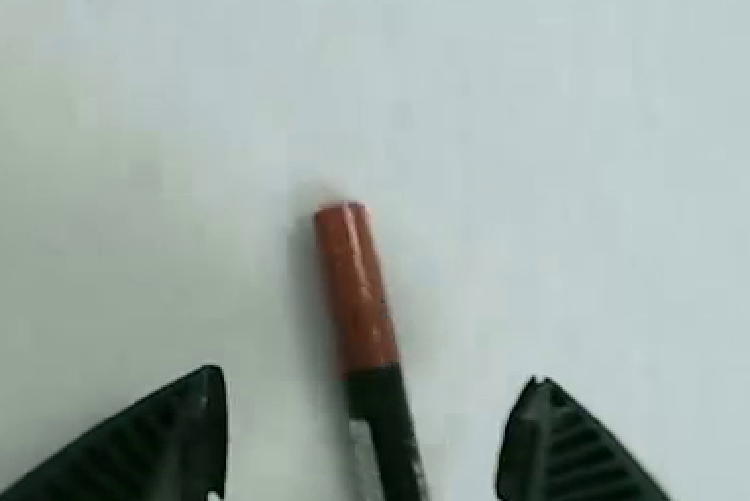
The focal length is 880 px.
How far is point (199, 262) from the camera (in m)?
0.14
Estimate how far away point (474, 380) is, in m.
0.15
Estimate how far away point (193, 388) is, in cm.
12.4
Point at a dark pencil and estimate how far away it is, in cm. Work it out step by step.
Pixel: (387, 460)
Edges: (358, 474), (421, 461)
Span in pixels = sqrt((421 - 358)**2 + (474 - 461)**2) = 64 px
Actual span ~ 1.0 cm
Distance from the camera = focal length * actual span / span in pixels = 880 * 1.0 / 64 = 13.8 cm
